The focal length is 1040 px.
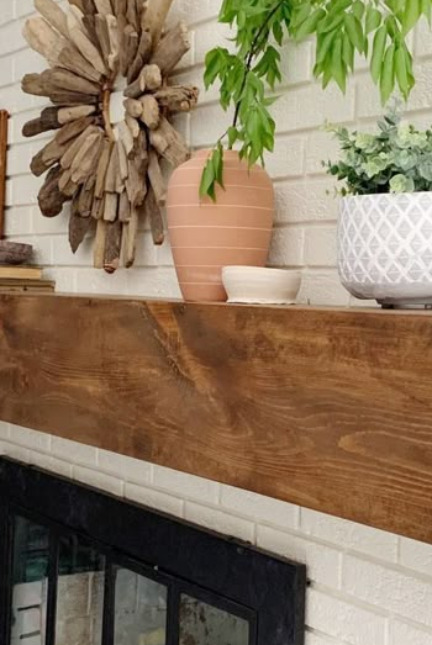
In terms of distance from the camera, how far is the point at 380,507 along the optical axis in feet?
3.51

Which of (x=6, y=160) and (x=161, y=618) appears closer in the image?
(x=161, y=618)

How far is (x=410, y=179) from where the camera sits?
117 cm

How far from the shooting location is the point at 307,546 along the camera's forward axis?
60.6 inches

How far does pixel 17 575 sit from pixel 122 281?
789 mm

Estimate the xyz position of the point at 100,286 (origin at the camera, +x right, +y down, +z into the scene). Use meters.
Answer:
(-0.23, -0.07, 2.09)

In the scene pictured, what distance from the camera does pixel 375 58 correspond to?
1209mm

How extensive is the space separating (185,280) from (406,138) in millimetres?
484

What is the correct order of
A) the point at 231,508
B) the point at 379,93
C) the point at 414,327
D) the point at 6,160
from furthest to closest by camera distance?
the point at 6,160 → the point at 231,508 → the point at 379,93 → the point at 414,327

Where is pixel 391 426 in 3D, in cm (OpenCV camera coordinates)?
(18, 11, 105)

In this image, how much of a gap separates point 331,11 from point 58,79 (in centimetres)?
90

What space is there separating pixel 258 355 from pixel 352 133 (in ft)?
1.24

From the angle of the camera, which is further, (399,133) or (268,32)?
(268,32)

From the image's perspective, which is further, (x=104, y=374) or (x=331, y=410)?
(x=104, y=374)

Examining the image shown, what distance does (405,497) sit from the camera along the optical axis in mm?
1038

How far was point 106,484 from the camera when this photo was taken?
2.07 m

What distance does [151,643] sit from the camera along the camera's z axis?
6.16 feet

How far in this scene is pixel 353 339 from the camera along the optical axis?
110cm

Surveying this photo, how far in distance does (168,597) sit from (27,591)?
63 centimetres

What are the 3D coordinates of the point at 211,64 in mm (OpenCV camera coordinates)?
(-5, -362, 1469)

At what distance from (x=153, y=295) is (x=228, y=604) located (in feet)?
1.94

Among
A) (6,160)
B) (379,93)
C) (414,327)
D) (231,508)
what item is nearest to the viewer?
(414,327)

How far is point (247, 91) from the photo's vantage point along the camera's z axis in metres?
1.38
